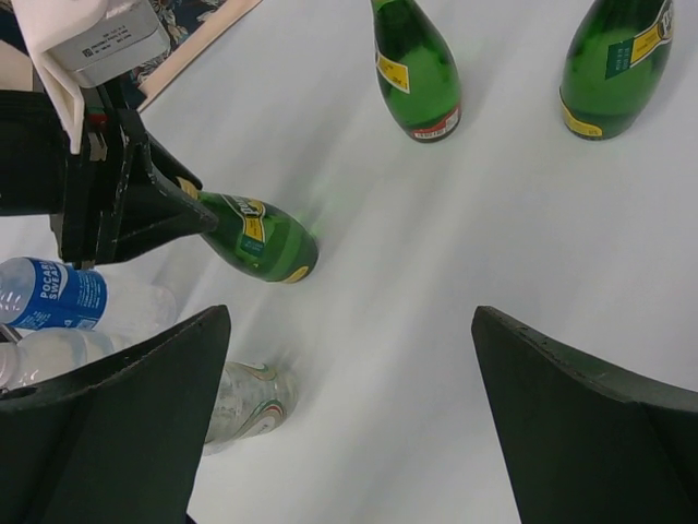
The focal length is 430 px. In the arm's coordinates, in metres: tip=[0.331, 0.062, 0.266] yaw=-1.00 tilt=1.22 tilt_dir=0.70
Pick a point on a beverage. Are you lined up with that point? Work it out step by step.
Beverage: at (45, 294)
Going straight down, the gripper lands at: (446, 364)
Error right in the picture ≈ -0.310 m
Error up in the picture ≈ 0.054 m
Picture right, in the arm's axes = (cos(yaw), sin(yaw)) = (cos(-1.00), sin(-1.00)) = (0.540, -0.841)
Picture up, in the arm's axes = (-sin(yaw), cos(yaw)) = (0.841, 0.540)
Move = error right × picture right + error up × picture up = -0.310 × (0.540, -0.841) + 0.054 × (0.841, 0.540) = (-0.122, 0.290) m
Target = tip + move = (0.331, 0.062) + (-0.122, 0.290) = (0.209, 0.352) m
Length of the move = √((-0.122)² + 0.290²) = 0.315 m
Lined up (within 0.02 m)? 0.315 ≥ 0.02, so no
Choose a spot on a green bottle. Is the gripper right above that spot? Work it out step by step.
Green bottle: at (622, 43)
Going straight down, the gripper lands at: (446, 364)
Error right in the picture ≈ 0.143 m
Error up in the picture ≈ 0.189 m
Picture right, in the arm's axes = (cos(yaw), sin(yaw)) = (cos(-1.00), sin(-1.00)) = (0.540, -0.841)
Picture up, in the arm's axes = (-sin(yaw), cos(yaw)) = (0.841, 0.540)
Move = error right × picture right + error up × picture up = 0.143 × (0.540, -0.841) + 0.189 × (0.841, 0.540) = (0.236, -0.018) m
Target = tip + move = (0.331, 0.062) + (0.236, -0.018) = (0.567, 0.044) m
Length of the move = √(0.236² + (-0.018)²) = 0.237 m
Lined up (within 0.02 m)? 0.237 ≥ 0.02, so no
